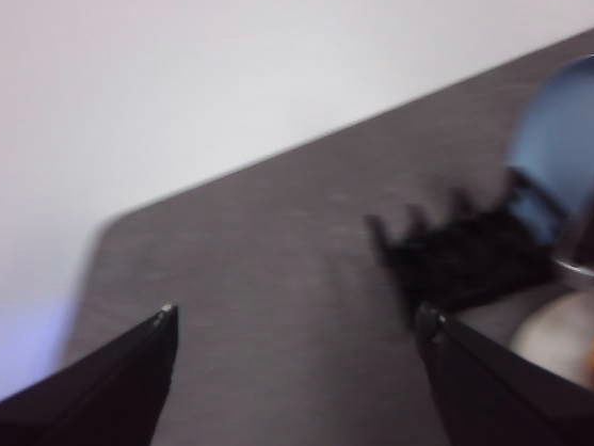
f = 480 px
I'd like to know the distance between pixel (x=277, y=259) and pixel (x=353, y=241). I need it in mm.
110 millimetres.
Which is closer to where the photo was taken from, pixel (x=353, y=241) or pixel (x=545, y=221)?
Pixel (x=545, y=221).
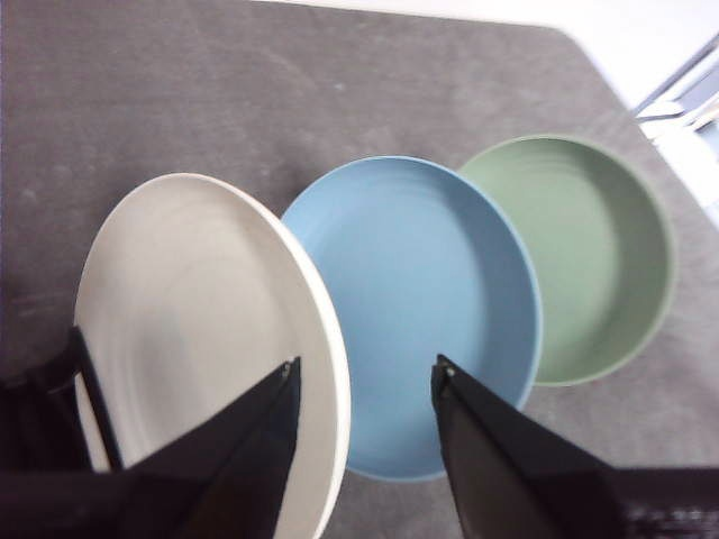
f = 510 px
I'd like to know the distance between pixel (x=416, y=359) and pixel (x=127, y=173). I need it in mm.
282 millimetres.
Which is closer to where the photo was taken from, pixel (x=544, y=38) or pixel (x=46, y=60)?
Pixel (x=46, y=60).
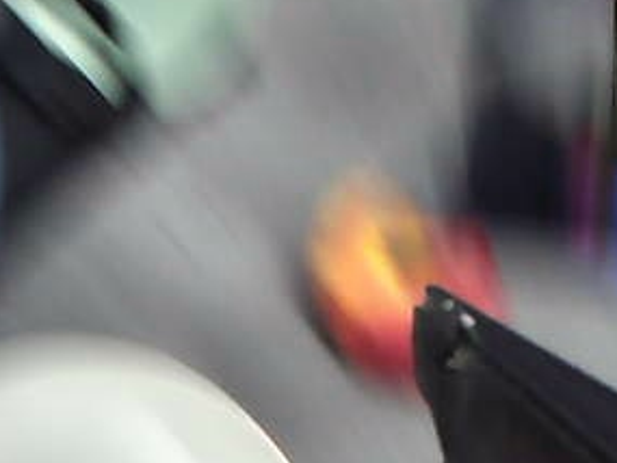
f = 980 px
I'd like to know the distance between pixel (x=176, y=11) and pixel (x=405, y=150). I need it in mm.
135 millimetres.
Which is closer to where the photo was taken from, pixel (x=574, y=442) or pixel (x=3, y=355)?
Pixel (x=574, y=442).
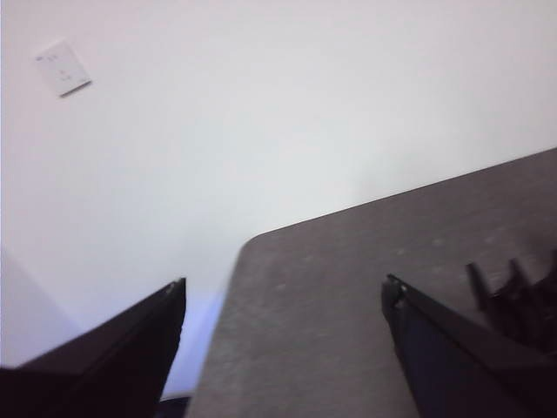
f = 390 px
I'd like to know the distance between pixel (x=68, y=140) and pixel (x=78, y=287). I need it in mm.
458 millimetres.
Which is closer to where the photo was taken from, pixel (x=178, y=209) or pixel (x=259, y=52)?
Pixel (x=259, y=52).
